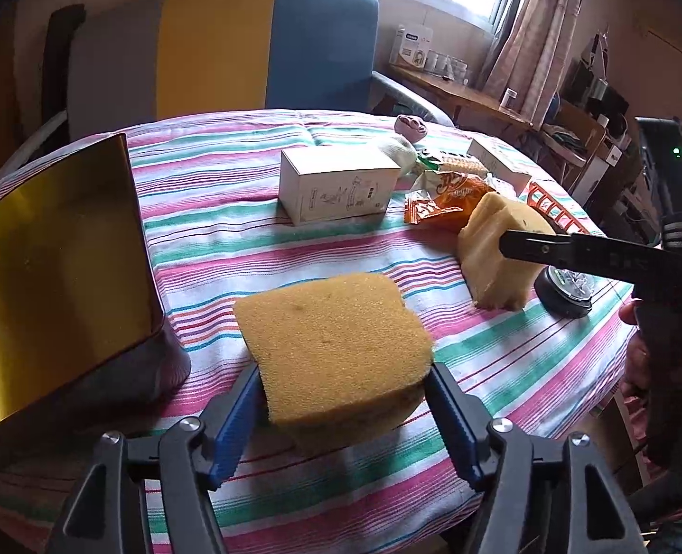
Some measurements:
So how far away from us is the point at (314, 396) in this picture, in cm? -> about 10.0 cm
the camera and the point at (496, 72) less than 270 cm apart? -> yes
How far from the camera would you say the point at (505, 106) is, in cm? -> about 96.3 cm
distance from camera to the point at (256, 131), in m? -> about 0.361 m
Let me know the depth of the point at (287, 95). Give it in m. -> about 0.827 m
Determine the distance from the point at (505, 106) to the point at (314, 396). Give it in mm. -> about 1380 mm
